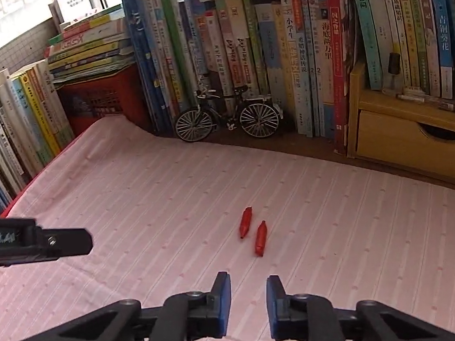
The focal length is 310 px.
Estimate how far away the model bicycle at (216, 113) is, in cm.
49.8
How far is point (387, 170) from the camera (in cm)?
40.1
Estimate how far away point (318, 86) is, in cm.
41.8
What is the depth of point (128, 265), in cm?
35.3
